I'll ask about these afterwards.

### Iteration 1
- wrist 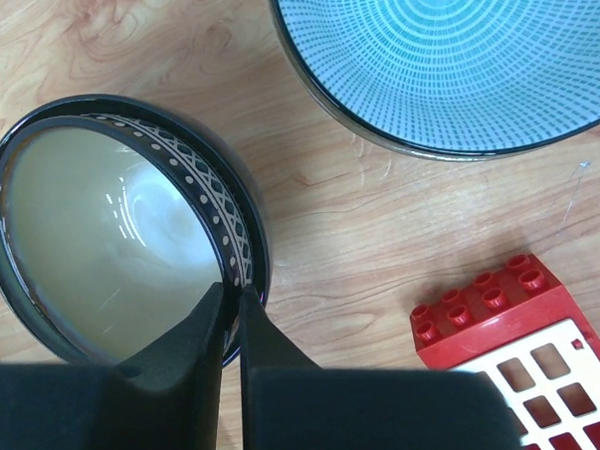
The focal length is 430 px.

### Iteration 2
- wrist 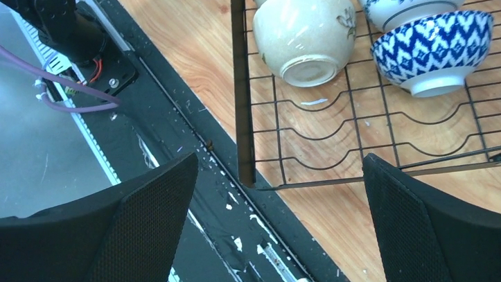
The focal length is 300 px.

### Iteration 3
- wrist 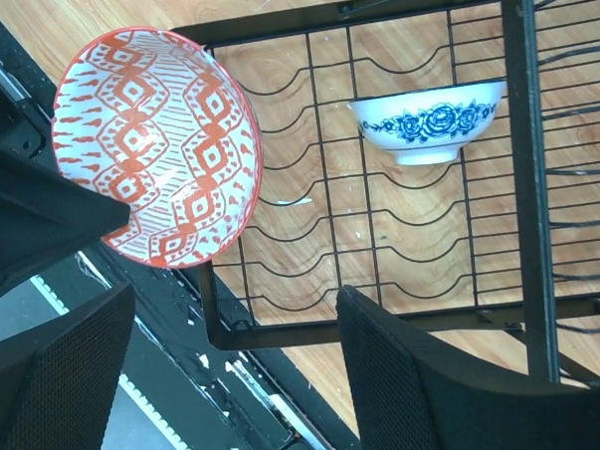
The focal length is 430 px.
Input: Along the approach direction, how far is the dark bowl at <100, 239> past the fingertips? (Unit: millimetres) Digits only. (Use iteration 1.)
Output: 36
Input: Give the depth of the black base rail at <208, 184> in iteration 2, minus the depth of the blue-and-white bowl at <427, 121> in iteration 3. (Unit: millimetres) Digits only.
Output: 71
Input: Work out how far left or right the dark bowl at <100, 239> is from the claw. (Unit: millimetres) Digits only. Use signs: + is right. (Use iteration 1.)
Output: -58
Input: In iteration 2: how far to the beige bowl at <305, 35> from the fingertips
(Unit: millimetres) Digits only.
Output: 169
